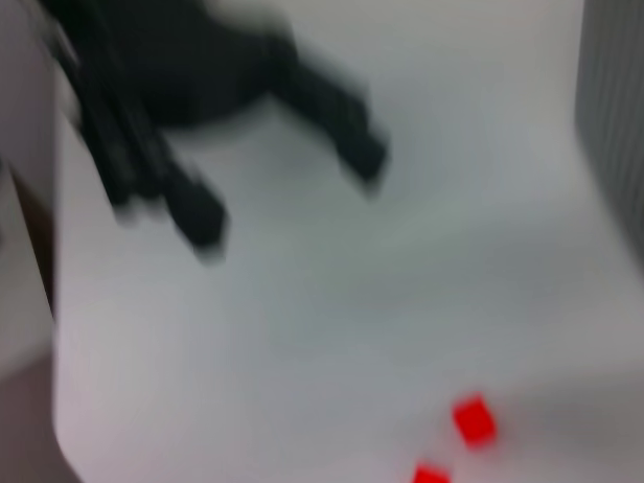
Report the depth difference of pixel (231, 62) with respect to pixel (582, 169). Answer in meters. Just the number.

-0.113

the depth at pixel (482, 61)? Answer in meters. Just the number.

0.413

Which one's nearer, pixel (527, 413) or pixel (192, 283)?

pixel (527, 413)

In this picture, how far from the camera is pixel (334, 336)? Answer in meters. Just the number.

0.339

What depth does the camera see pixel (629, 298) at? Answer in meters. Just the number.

0.315

